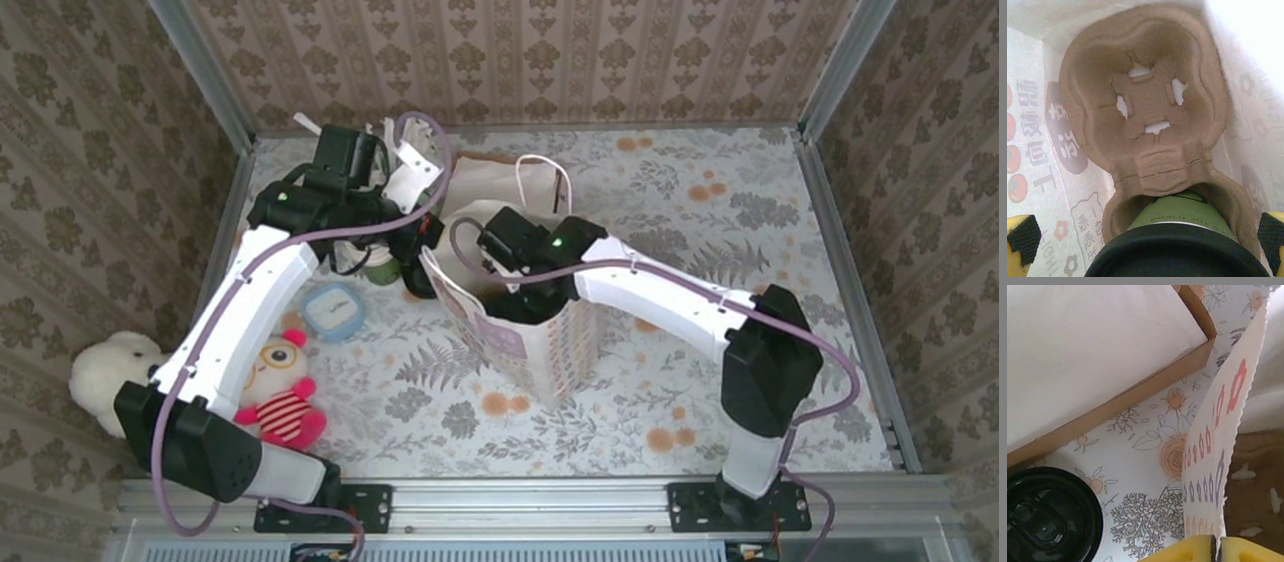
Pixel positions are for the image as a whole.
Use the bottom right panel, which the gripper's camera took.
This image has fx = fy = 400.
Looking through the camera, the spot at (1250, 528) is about 32 cm away.
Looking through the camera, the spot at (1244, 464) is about 33 cm away.
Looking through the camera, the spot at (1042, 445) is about 32 cm away.
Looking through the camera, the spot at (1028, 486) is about 32 cm away.
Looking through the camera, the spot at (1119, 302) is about 34 cm away.
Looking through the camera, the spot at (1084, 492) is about 32 cm away.
